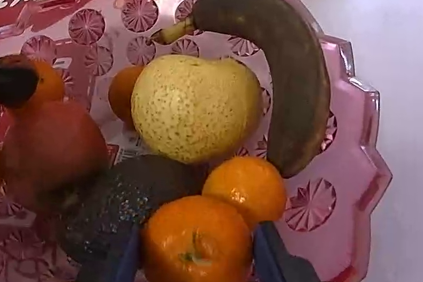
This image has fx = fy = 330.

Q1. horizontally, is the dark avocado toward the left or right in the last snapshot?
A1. left

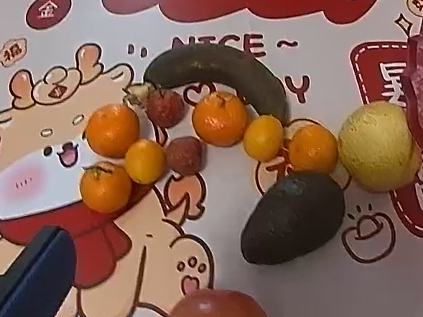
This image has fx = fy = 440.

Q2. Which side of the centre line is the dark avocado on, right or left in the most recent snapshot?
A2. right

